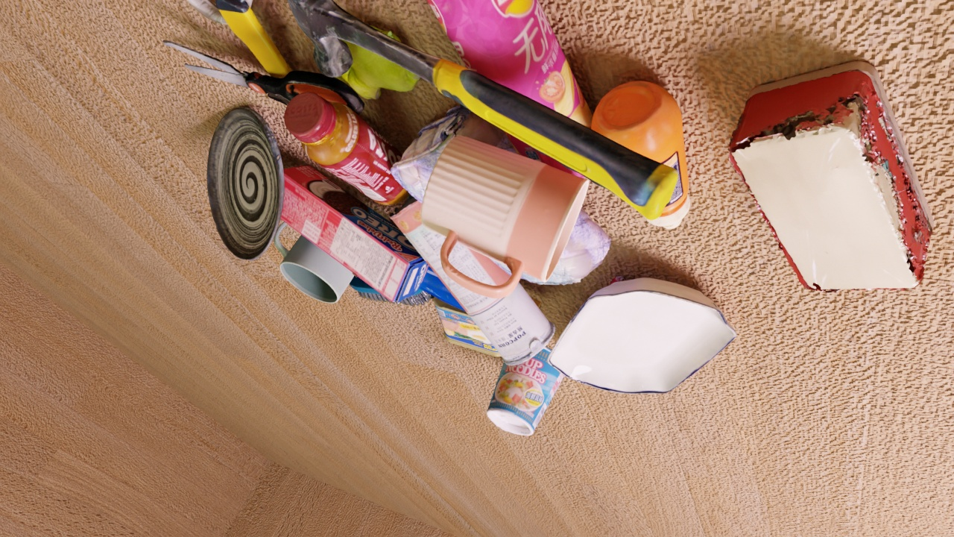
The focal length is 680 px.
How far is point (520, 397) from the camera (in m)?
0.92
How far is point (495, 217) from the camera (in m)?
0.48
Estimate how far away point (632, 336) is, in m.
0.76
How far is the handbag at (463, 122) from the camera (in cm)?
64.9
